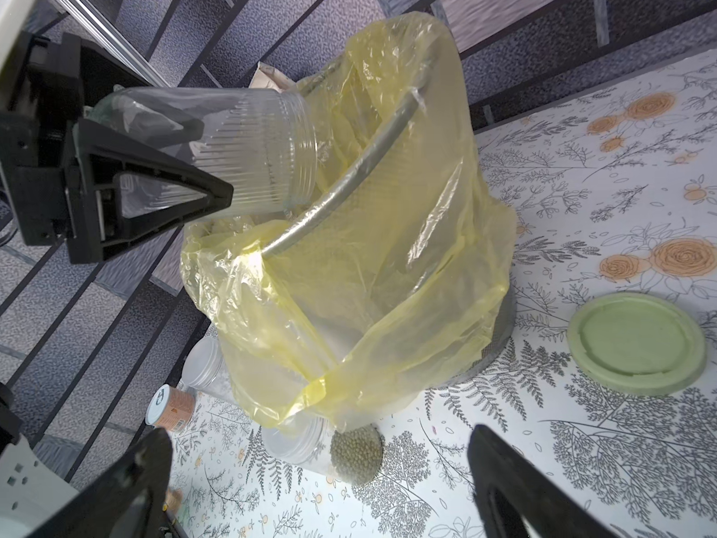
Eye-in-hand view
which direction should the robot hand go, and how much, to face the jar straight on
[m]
0.04 left, 0.06 up
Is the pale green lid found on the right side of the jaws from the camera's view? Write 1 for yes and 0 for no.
1
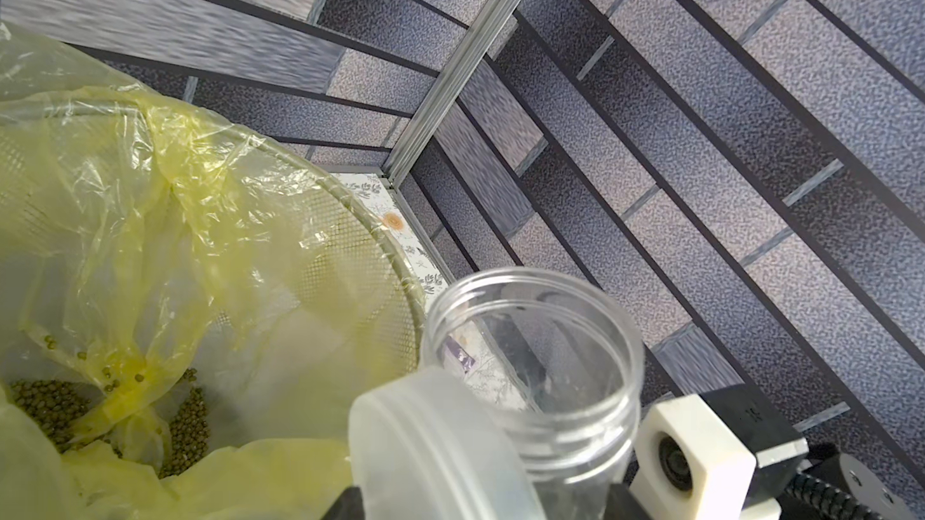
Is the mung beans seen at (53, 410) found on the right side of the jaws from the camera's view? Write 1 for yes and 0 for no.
0
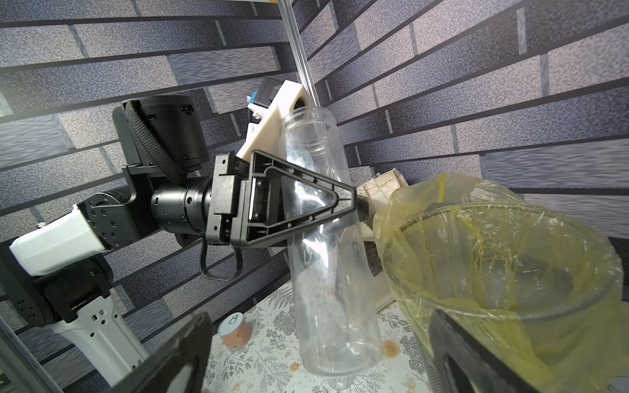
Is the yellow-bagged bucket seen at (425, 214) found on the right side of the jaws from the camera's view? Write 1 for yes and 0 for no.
1
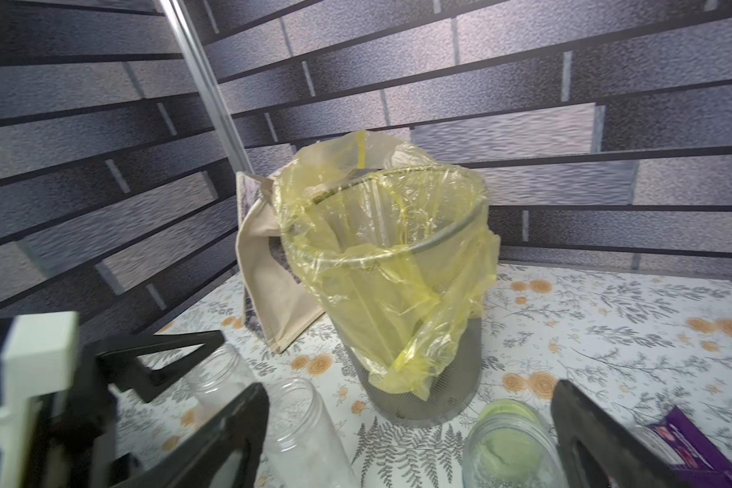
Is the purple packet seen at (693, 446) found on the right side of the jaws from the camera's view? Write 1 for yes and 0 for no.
1
